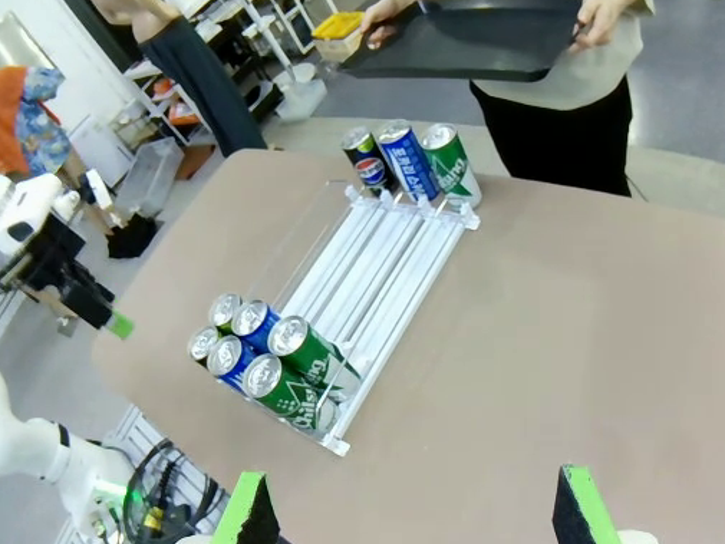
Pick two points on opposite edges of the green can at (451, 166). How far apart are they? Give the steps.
Physical span ~ 5.0 cm
Edge pixels: (436, 173), (469, 159)
Span in the image = sqrt((469 - 436)**2 + (173 - 159)**2) = 36 px
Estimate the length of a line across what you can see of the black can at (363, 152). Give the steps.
Physical span ~ 10.9 cm
Edge pixels: (352, 130), (384, 190)
Span in the image = sqrt((384 - 352)**2 + (190 - 130)**2) = 68 px
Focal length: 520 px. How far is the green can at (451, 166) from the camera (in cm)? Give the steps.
Distance = focal length * physical span / span in the image = 520 * 5.0 / 36 = 72.2 cm
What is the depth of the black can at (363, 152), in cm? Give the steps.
Distance = focal length * physical span / span in the image = 520 * 10.9 / 68 = 83.4 cm
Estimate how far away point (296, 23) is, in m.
3.501
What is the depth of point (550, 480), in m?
0.519
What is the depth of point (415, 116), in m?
2.504
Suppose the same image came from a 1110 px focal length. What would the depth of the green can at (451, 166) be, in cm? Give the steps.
Distance = focal length * physical span / span in the image = 1110 * 5.0 / 36 = 154.2 cm
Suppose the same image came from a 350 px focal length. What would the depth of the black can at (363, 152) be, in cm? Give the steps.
Distance = focal length * physical span / span in the image = 350 * 10.9 / 68 = 56.1 cm
